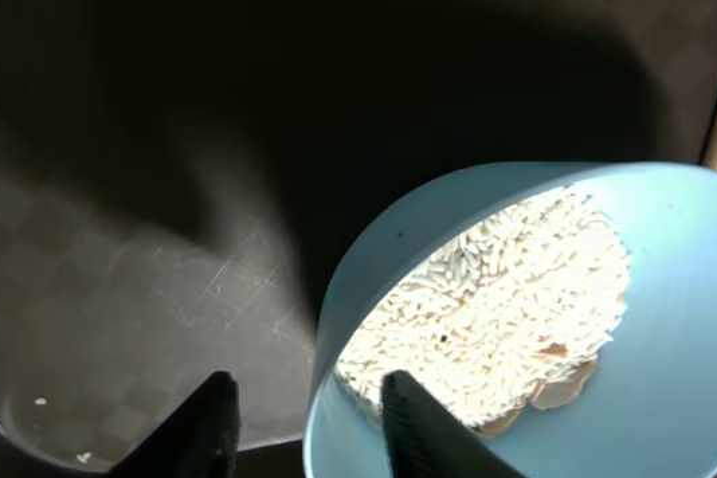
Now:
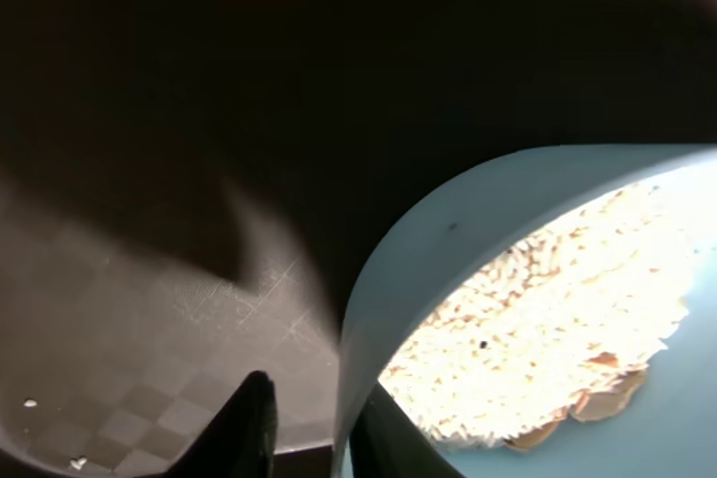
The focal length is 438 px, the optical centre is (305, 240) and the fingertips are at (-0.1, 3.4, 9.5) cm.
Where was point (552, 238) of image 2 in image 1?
[499, 242]
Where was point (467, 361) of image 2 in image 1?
[431, 354]
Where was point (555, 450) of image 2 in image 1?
[518, 437]
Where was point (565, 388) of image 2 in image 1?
[521, 378]
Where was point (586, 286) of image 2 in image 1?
[532, 285]
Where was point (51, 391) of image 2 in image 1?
[58, 389]
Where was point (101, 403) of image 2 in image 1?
[103, 401]
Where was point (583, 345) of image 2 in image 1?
[534, 338]
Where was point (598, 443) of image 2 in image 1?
[555, 431]
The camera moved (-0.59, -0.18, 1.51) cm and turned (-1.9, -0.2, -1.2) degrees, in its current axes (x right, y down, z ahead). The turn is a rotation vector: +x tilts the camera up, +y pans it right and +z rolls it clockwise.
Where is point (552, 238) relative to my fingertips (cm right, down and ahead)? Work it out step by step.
In image 1: (499, 242)
Lens distortion: small
Corrected for the turn = (499, 242) rotated by (1.9, 0.2, 1.2) degrees = (501, 232)
Disparity in x = 501 − 552 = -51 px
Pixels from centre = 501 − 305 = 196 px
Depth = (focal length × move right − pixels from centre × move ahead) ÷ disparity = (438 × (-0.59) − 196 × 1.51) ÷ (-51) = (-258.42 − 295.96) ÷ (-51) = -554.38 ÷ (-51) = 10.9 cm
Right of the camera = (x − centre x) × depth ÷ focal length = (552 − 305) × 10.9 ÷ 438 = 6.1 cm
Down from the camera = (y − centre y) × depth ÷ focal length = (238 − 240) × 10.9 ÷ 438 = 0.0 cm
Offset = (right, down, depth) − fingertips = (6.1, 0.0, 10.9) − (-0.1, 3.4, 9.5) = (6.2, -3.4, 1.4) cm
Between the fingers? no
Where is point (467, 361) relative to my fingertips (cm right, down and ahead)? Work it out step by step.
In image 1: (431, 354)
Lens distortion: small
Corrected for the turn = (431, 354) rotated by (1.9, 0.2, 1.2) degrees = (429, 341)
Disparity in x = 429 − 467 = -38 px
Pixels from centre = 429 − 305 = 124 px
Depth = (focal length × move right − pixels from centre × move ahead) ÷ disparity = (438 × (-0.59) − 124 × 1.51) ÷ (-38) = (-258.42 − 187.24) ÷ (-38) = -445.66 ÷ (-38) = 11.7 cm
Right of the camera = (x − centre x) × depth ÷ focal length = (467 − 305) × 11.7 ÷ 438 = 4.3 cm
Down from the camera = (y − centre y) × depth ÷ focal length = (361 − 240) × 11.7 ÷ 438 = 3.2 cm
Offset = (right, down, depth) − fingertips = (4.3, 3.2, 11.7) − (-0.1, 3.4, 9.5) = (4.4, -0.2, 2.2) cm
Between the fingers? no
